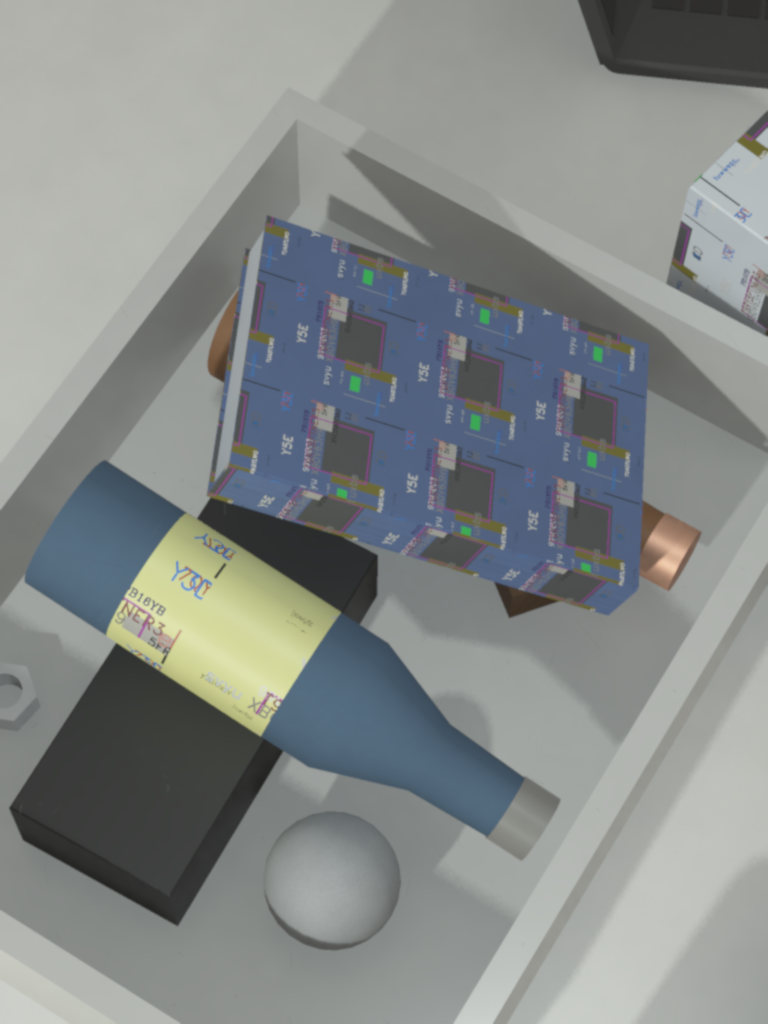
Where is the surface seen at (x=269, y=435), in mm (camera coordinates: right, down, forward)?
(-46, -31, 936)

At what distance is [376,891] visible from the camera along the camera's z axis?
0.947 meters

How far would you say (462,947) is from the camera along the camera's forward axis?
98.6cm

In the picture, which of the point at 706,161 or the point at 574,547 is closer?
the point at 574,547

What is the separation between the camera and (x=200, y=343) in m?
1.107

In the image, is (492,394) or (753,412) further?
(753,412)

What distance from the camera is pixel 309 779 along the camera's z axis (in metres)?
1.016

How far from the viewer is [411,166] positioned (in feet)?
3.494

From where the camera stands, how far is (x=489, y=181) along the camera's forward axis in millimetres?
1151

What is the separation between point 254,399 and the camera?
94.1 centimetres

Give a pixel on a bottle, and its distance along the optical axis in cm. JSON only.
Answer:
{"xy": [270, 654], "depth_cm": 92.6}

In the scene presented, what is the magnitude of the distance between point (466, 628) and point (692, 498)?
0.123 m

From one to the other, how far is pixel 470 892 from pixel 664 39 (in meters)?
0.448

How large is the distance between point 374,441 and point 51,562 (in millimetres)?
139

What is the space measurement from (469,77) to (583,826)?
1.386 feet

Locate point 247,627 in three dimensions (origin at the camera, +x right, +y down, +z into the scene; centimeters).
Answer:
(-5.4, 4.6, 92.7)

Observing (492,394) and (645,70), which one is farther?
(645,70)

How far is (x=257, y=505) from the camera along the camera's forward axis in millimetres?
946
